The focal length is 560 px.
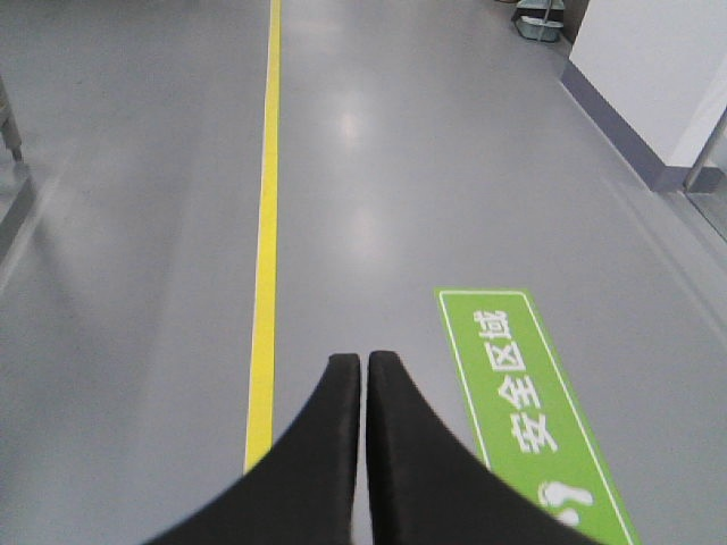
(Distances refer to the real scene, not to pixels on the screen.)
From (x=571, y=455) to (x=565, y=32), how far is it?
110.96 inches

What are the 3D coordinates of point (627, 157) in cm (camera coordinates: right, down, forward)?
(108.8, -40.2, 232.0)

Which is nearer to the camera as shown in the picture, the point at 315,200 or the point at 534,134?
the point at 315,200

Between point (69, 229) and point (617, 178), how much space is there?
1.937m

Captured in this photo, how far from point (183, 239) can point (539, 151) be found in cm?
145.4

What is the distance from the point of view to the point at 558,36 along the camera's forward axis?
3.325m

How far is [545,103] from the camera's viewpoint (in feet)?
8.687

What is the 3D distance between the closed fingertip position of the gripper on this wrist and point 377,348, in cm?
131.3

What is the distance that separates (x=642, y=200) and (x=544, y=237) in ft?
1.749

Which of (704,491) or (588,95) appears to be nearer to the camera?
(704,491)

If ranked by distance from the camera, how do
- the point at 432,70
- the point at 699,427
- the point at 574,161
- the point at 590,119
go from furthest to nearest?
the point at 432,70
the point at 590,119
the point at 574,161
the point at 699,427

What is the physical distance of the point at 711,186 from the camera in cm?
214.6

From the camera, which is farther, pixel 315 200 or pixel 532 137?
pixel 532 137

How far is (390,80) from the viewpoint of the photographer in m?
2.638

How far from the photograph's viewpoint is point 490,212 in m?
1.925

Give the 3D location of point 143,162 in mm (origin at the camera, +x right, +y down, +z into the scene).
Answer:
(-740, -311, 1901)

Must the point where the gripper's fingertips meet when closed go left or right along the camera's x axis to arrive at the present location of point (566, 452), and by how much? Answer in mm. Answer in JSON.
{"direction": "right", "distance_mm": 455}

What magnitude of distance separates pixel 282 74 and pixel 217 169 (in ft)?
2.698

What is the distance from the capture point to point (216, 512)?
6.6cm

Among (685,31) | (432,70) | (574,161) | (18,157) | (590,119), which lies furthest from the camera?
(432,70)

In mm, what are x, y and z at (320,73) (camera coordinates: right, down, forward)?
(-195, -842, 2600)

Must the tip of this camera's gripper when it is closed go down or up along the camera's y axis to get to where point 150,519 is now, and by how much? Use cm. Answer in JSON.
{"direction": "down", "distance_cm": 46.3}

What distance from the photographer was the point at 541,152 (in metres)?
2.289

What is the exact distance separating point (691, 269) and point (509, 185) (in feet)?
2.134

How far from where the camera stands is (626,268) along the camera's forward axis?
1.791 meters

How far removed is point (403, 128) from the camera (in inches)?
90.47

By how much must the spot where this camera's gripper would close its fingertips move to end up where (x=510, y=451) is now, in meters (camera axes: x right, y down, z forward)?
(0.327, 0.407, 1.128)
